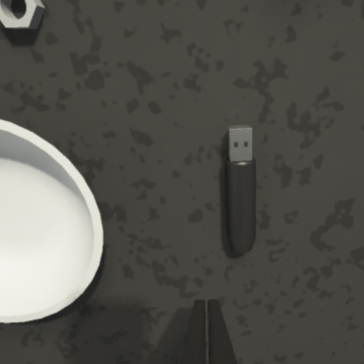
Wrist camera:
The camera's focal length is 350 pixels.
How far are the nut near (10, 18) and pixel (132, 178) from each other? 6.7 cm
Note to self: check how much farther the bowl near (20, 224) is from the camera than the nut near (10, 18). 2.8 cm
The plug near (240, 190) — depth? 12.6 cm
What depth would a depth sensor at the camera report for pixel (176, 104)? 12.8 cm
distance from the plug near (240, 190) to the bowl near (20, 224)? 8.9 cm
